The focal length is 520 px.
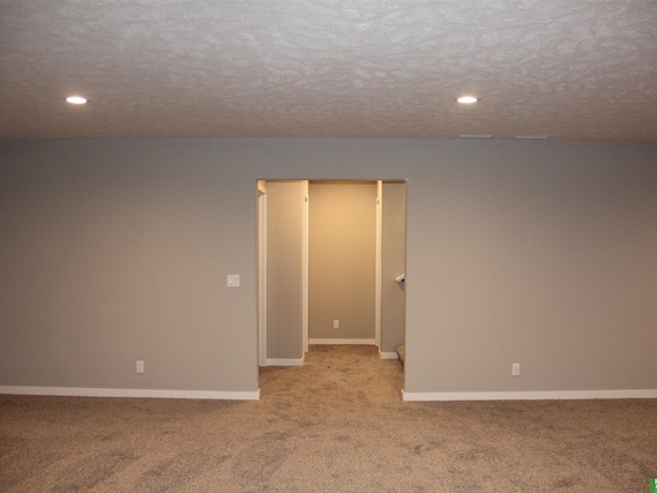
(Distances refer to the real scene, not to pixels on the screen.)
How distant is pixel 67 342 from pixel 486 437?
3.84 metres

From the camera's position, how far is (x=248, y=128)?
14.2ft

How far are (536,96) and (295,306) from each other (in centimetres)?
370

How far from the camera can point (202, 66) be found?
2705 mm

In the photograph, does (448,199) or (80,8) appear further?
(448,199)

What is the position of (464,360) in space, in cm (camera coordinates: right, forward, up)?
(126, 479, -106)

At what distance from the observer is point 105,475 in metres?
3.34

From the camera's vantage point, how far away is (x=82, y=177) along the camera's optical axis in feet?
16.1

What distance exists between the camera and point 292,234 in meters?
6.08

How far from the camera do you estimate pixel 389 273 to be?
21.4 ft

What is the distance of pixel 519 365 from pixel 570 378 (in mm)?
507

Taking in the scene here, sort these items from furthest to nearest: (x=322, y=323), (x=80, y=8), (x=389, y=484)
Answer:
(x=322, y=323)
(x=389, y=484)
(x=80, y=8)

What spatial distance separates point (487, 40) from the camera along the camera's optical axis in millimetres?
2330

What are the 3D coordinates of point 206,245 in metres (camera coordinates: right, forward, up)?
(-1.14, 4.84, 0.01)

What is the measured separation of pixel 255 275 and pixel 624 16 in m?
3.53

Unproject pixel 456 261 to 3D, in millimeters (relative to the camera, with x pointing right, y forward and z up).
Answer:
(1185, 4776, -139)

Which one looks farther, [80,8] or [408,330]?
[408,330]

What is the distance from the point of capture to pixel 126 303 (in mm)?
4891

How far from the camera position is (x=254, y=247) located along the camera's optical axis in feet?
15.8

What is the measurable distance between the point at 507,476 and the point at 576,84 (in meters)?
2.44

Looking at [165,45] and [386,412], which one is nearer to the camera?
[165,45]

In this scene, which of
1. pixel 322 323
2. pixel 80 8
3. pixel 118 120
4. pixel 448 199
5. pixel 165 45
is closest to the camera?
pixel 80 8

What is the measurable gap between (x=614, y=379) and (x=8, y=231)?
19.3ft
